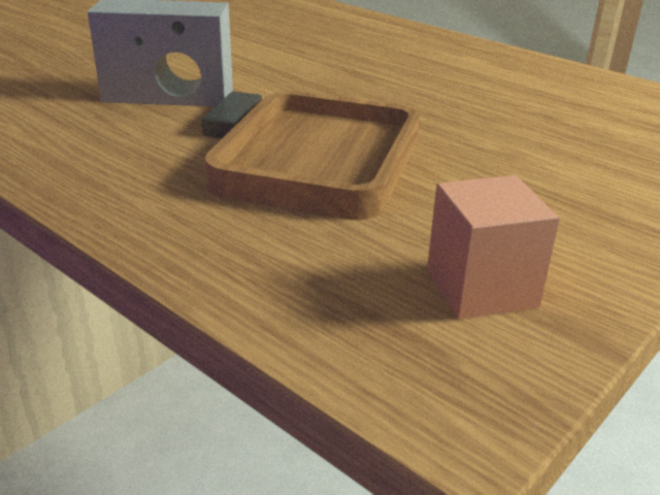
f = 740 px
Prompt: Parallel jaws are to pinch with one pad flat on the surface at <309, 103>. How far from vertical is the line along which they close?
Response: 90 degrees

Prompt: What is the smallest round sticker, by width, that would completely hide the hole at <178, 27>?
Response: 1cm

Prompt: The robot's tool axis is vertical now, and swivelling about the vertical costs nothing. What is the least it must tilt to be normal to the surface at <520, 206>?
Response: 0 degrees

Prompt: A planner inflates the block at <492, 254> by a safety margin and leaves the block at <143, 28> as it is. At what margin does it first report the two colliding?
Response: 28cm

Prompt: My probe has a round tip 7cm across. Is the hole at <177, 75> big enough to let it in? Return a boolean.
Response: False

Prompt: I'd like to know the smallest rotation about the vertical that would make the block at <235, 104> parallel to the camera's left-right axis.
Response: 75 degrees

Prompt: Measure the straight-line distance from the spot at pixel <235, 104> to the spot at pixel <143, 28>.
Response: 10cm

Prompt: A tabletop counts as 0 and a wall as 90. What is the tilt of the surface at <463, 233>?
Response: 90 degrees

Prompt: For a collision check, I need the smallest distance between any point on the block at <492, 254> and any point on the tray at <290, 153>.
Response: 7cm

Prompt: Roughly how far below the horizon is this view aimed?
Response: 33 degrees

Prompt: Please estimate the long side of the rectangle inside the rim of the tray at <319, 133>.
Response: 14cm

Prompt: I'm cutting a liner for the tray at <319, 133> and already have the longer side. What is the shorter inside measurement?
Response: 11cm

